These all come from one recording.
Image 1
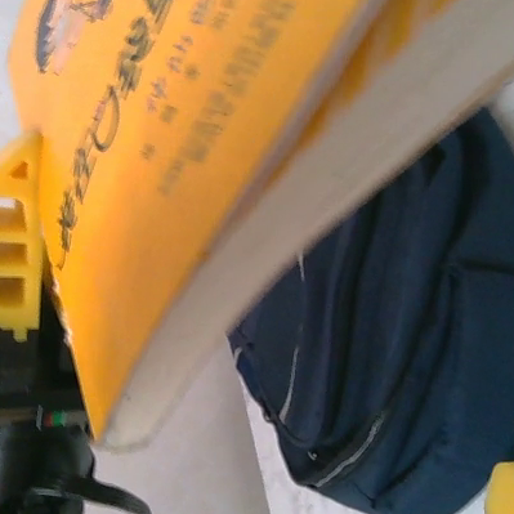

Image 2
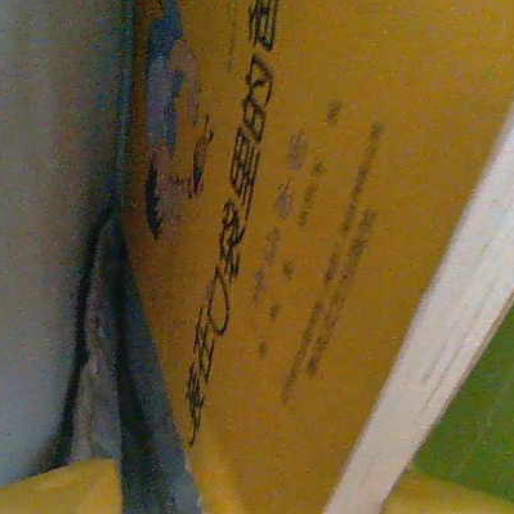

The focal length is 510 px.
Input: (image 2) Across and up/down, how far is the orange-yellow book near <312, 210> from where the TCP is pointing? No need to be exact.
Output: Needs 9 mm right and 53 mm up to point at the orange-yellow book near <312, 210>.
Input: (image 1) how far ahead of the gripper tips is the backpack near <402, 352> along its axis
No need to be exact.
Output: Roughly 140 mm.
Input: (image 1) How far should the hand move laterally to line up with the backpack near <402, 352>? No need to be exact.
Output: Maybe 80 mm right.
